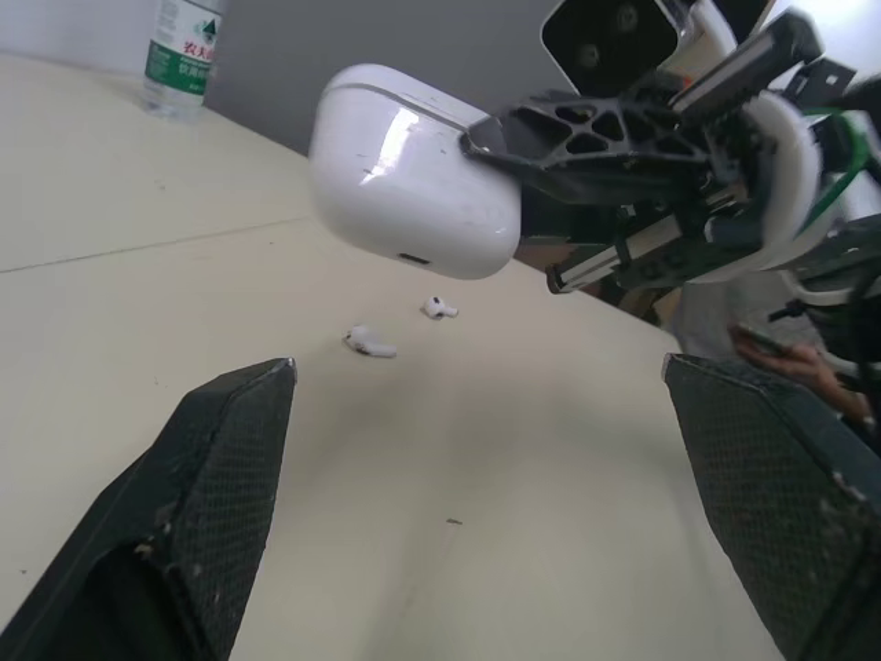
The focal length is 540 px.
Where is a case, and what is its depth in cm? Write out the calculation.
Location: (413, 174)
Edge pixels: (311, 139), (520, 204)
Span in the image = √((520 − 311)² + (204 − 139)²) = 219 px
Physical span ≈ 4.9 cm
Distance from the camera = focal length × physical span ÷ span in the image = 540 × 4.9 ÷ 219 = 12.1 cm
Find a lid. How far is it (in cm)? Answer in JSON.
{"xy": [402, 88], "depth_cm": 12.1}
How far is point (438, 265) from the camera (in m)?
0.122
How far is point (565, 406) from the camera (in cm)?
35.5
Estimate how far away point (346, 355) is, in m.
0.293
